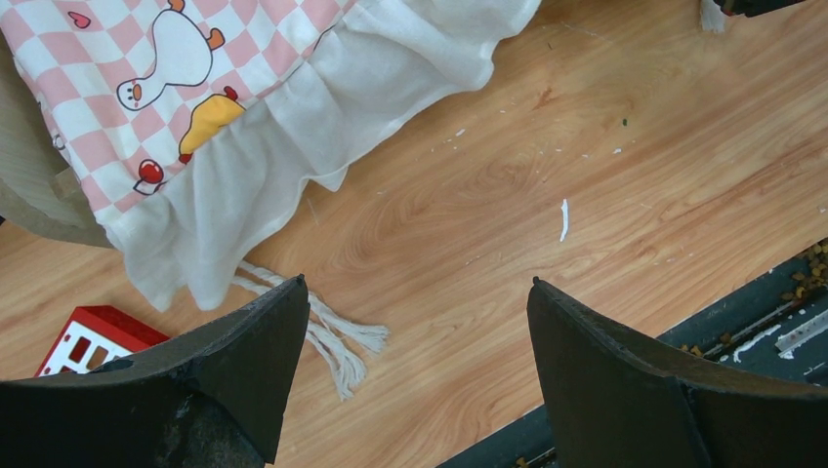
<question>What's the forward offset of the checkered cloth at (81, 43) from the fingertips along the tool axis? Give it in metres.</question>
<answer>Roughly 0.126 m</answer>
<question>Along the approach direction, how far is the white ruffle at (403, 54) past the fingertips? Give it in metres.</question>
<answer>Roughly 0.145 m</answer>
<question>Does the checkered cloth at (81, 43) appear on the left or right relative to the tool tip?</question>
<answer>Left</answer>
